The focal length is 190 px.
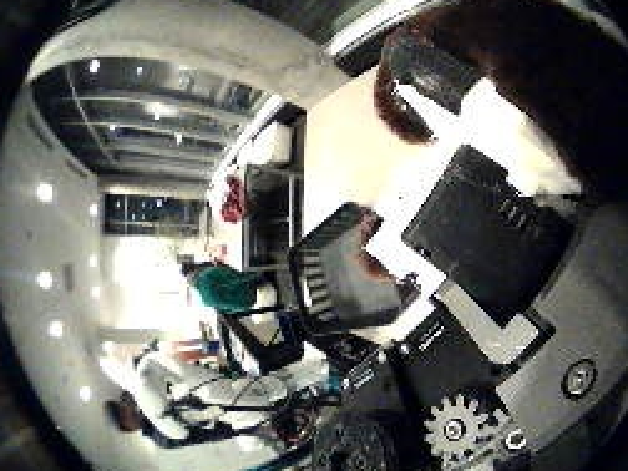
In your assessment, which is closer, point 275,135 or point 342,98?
point 342,98

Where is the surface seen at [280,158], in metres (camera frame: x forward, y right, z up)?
(1.997, -0.391, 0.859)

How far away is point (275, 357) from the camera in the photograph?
0.793 meters

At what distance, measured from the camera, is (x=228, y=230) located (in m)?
1.988

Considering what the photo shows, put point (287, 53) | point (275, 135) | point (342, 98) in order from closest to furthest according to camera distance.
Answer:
point (342, 98) < point (287, 53) < point (275, 135)

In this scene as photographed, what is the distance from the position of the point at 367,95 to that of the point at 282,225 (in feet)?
6.049

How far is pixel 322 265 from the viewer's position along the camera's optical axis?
71.7 centimetres

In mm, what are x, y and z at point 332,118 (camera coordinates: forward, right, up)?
(667, 66, 470)

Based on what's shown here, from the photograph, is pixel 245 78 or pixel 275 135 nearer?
pixel 245 78

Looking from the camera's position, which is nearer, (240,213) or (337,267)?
(337,267)

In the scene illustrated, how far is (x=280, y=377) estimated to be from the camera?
1.787 ft

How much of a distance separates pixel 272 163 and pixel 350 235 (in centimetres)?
174.1

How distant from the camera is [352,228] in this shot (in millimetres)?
599

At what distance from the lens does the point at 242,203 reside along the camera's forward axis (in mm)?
1534

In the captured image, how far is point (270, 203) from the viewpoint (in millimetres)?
2549

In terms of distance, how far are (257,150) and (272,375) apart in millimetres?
2369

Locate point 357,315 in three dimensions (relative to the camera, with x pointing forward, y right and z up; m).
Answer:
(0.577, 0.137, -0.262)

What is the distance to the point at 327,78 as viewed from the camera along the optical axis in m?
1.232

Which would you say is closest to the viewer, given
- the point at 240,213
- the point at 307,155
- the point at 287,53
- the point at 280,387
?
the point at 280,387

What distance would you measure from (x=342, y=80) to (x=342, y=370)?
1.948m

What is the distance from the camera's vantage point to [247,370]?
2.721 feet

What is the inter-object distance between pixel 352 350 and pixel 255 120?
3126 millimetres

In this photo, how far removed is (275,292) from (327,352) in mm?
1855
